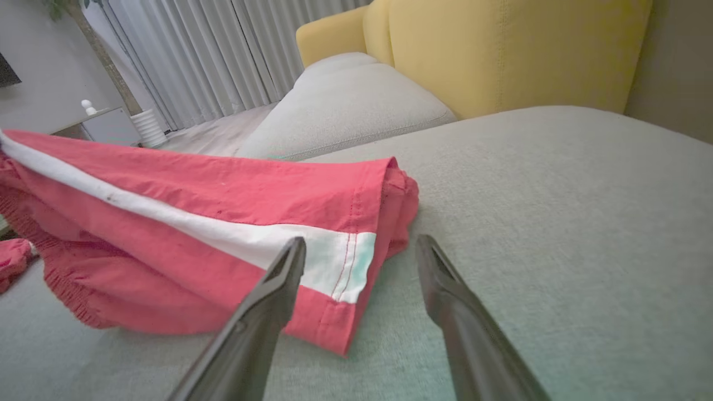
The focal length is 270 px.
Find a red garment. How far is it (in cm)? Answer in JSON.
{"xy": [159, 227], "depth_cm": 18.0}
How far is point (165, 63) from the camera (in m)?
3.16
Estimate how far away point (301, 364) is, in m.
0.16
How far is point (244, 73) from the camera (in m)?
3.29
